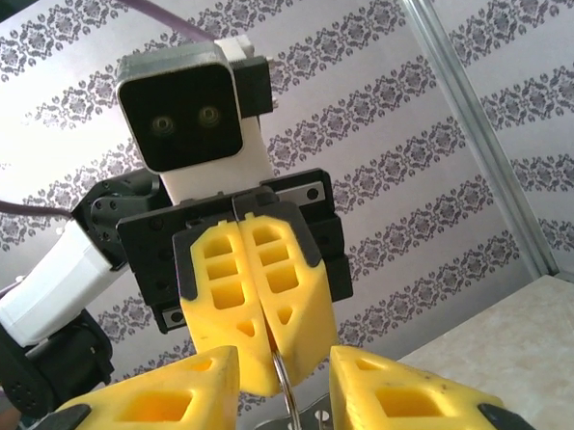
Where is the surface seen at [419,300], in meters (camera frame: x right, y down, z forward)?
(0.281, 0.182, 0.806)

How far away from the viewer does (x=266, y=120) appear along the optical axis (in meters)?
0.75

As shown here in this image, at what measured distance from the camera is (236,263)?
0.14 m

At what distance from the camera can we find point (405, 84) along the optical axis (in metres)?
0.76

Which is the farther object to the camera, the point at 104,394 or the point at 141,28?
the point at 141,28

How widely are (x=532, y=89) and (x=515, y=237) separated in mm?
331

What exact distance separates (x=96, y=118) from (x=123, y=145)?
0.07m

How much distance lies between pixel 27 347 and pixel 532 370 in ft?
2.19

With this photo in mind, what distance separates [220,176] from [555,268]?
856mm

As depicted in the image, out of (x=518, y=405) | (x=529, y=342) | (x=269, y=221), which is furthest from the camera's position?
(x=529, y=342)

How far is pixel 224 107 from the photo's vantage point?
0.15 m

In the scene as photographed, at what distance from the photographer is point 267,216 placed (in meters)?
0.16

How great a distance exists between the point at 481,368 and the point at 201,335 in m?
0.64

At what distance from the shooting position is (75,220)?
31.3cm

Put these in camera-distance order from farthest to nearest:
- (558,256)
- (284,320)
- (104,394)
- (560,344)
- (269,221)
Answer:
(558,256), (560,344), (269,221), (284,320), (104,394)

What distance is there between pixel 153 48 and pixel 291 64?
0.26 metres

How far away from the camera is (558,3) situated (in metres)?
0.50

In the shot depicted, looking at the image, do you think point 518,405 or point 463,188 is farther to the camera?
point 463,188

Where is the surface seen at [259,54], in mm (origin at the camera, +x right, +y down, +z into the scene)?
(-54, -310, 734)

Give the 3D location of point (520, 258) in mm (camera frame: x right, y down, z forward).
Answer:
(502, 94, 814)

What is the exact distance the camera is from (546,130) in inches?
24.61

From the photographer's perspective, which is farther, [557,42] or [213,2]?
[213,2]

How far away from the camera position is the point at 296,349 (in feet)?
0.37
